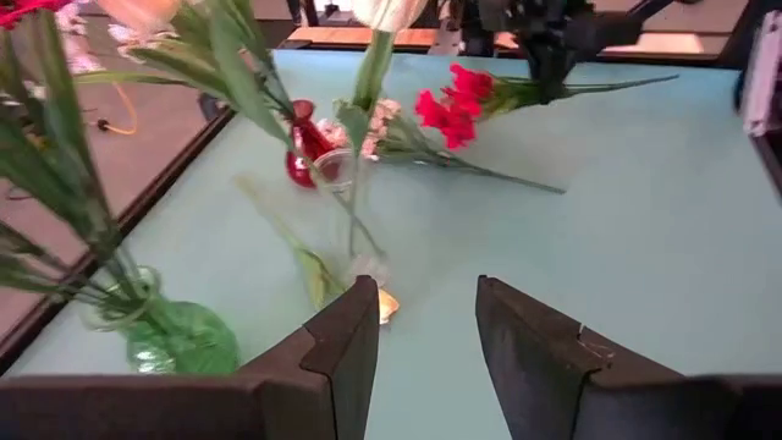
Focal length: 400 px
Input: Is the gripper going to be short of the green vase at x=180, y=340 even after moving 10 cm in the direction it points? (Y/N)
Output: Y
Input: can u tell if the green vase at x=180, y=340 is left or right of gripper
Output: Left
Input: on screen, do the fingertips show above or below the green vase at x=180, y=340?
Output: Above
